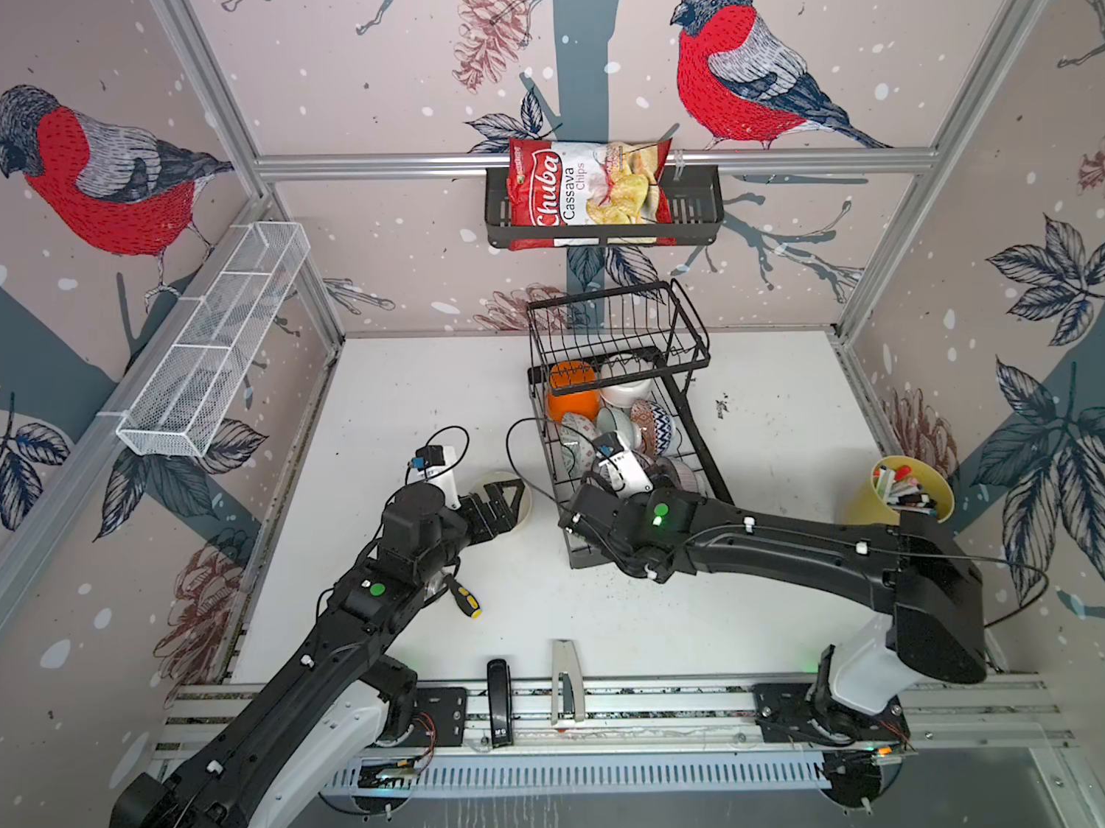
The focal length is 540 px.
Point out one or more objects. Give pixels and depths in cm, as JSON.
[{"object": "orange plastic bowl", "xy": [573, 387], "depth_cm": 81.7}, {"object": "grey metal bracket", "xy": [564, 656], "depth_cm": 77.8}, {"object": "yellow black screwdriver", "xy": [465, 600], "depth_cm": 83.0}]
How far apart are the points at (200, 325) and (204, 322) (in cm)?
0.9
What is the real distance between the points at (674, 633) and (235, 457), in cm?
78.6
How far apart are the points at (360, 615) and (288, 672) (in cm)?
7.7
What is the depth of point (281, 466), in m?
1.074
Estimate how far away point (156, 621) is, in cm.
73.8
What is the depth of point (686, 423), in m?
1.029
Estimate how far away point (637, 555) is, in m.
0.571
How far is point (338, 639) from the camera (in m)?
0.530
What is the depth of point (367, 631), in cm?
54.2
